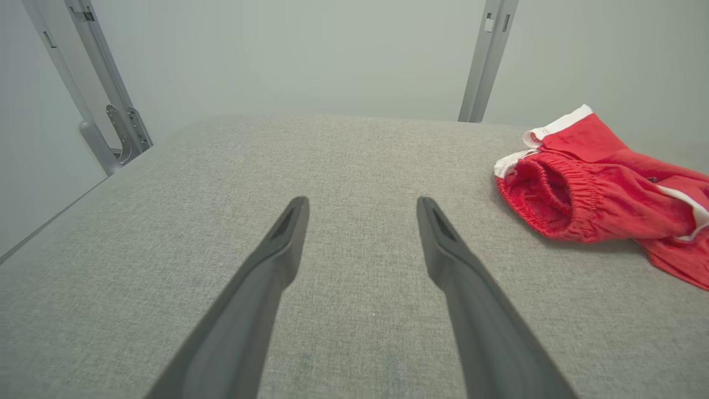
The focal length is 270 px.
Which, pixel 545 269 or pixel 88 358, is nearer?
pixel 88 358

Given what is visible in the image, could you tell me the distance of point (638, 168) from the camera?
222mm

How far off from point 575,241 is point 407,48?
1.892 ft

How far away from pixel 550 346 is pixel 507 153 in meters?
0.232

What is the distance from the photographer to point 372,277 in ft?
0.638

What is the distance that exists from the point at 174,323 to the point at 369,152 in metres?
0.247

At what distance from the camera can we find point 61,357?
154 millimetres

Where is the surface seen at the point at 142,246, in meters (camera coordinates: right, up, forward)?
(-0.175, -0.046, 0.219)

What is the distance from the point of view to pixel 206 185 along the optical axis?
281 mm

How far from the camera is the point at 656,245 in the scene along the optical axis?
200 mm

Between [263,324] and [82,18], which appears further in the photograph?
[82,18]

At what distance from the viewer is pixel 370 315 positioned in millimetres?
175

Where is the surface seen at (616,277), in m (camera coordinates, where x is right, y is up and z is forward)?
(0.195, -0.065, 0.192)

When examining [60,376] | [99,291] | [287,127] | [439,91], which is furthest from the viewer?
[439,91]

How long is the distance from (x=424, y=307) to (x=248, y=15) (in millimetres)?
737

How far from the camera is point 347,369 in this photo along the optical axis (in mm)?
154

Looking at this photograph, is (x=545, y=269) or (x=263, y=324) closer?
(x=263, y=324)

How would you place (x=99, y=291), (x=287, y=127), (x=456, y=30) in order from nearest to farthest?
1. (x=99, y=291)
2. (x=287, y=127)
3. (x=456, y=30)

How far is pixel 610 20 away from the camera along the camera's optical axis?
1.879ft

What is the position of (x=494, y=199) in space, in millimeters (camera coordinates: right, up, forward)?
(136, -8, 259)

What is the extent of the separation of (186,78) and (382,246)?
31.61 inches

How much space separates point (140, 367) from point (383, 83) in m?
0.698

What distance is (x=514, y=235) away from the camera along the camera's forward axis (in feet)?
0.732
